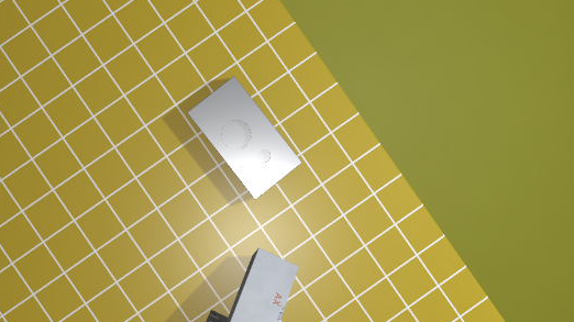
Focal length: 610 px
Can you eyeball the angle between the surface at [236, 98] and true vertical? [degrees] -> 90 degrees
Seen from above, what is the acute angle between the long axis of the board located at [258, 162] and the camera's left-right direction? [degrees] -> 52 degrees
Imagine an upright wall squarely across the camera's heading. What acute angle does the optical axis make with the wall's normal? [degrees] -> 84 degrees
